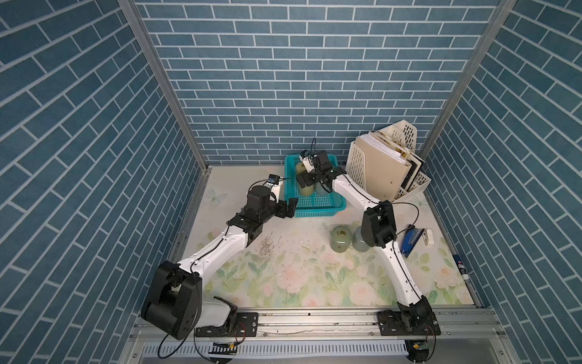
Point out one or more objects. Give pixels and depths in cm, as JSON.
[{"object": "green canister", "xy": [340, 237], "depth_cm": 87.3}, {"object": "white perforated file holder", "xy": [405, 132], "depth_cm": 108.2}, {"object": "blue stapler", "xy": [413, 234], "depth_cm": 95.4}, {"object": "stack of papers and booklets", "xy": [384, 145], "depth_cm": 88.6}, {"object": "beige folder", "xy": [386, 174], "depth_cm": 84.0}, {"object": "small white box", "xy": [429, 239], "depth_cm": 93.5}]
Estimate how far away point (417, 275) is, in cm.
87.1
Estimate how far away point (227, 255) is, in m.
0.537
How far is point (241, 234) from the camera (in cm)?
57.9
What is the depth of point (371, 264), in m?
0.893
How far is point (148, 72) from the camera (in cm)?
82.6
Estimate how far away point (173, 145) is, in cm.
99.0
